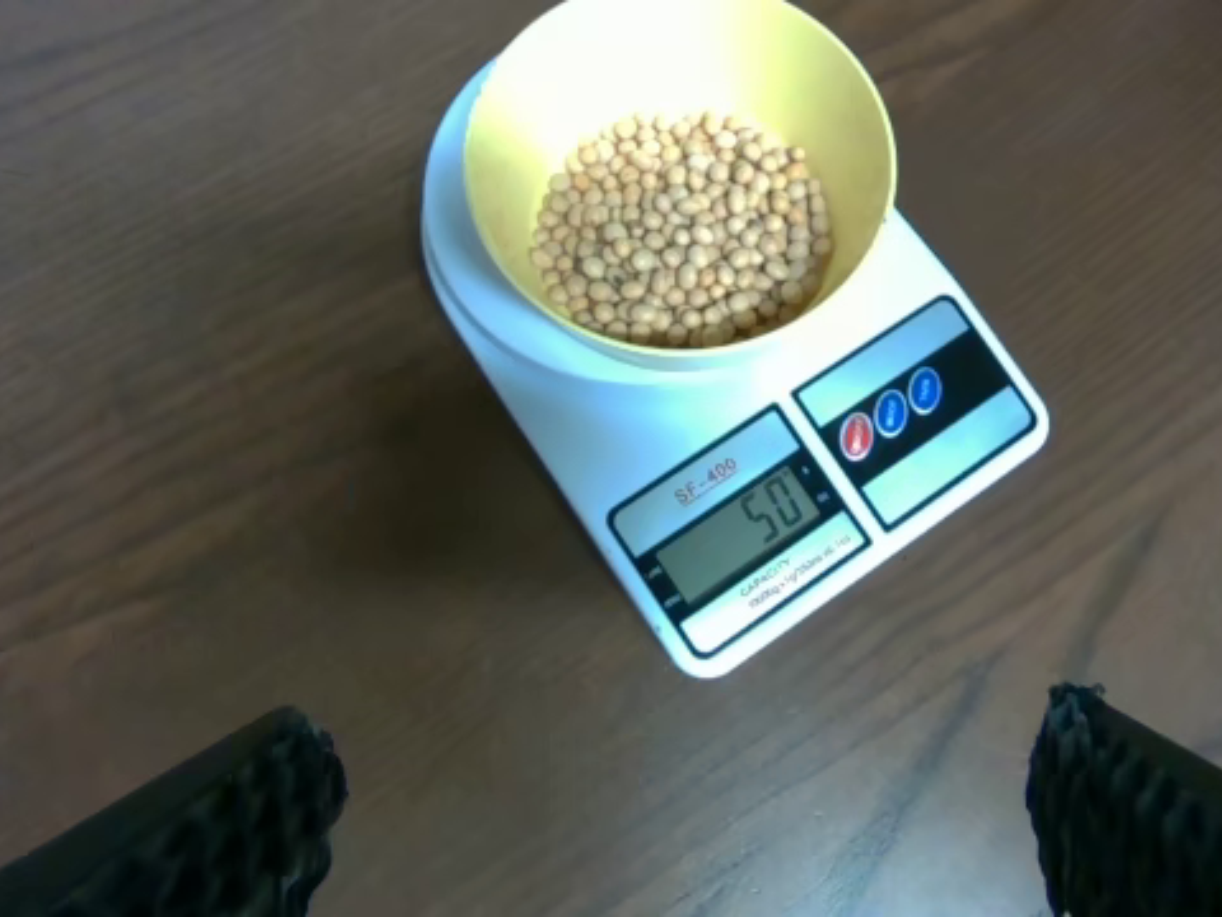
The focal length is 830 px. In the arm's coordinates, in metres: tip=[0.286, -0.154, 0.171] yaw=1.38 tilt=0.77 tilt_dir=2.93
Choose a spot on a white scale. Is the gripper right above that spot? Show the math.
White scale: pixel (762, 472)
Where the gripper would land: (665, 735)
Offset right in the image ≈ 0.030 m
Offset up in the image ≈ 0.082 m
Image right, in the arm's axes = (cos(yaw), sin(yaw)) = (cos(1.38), sin(1.38)) = (0.190, 0.982)
Image up, in the arm's axes = (-sin(yaw), cos(yaw)) = (-0.982, 0.190)
Move = offset right * image right + offset up * image up = 0.030 * (0.190, 0.982) + 0.082 * (-0.982, 0.190) = (-0.075, 0.045) m
Goal = tip + move = (0.286, -0.154) + (-0.075, 0.045) = (0.211, -0.109) m
Distance to move = sqrt((-0.075)^2 + 0.045^2) = 0.087 m
Lined up (within 0.02 m)? 0.087 >= 0.02, so no
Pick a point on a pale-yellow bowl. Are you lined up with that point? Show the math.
Pale-yellow bowl: pixel (614, 59)
Where the gripper would land: (665, 735)
Offset right in the image ≈ -0.021 m
Offset up in the image ≈ 0.202 m
Image right, in the arm's axes = (cos(yaw), sin(yaw)) = (cos(1.38), sin(1.38)) = (0.190, 0.982)
Image up, in the arm's axes = (-sin(yaw), cos(yaw)) = (-0.982, 0.190)
Move = offset right * image right + offset up * image up = -0.021 * (0.190, 0.982) + 0.202 * (-0.982, 0.190) = (-0.202, 0.018) m
Goal = tip + move = (0.286, -0.154) + (-0.202, 0.018) = (0.084, -0.136) m
Distance to move = sqrt((-0.202)^2 + 0.018^2) = 0.203 m
Lined up (within 0.02 m)? 0.203 >= 0.02, so no
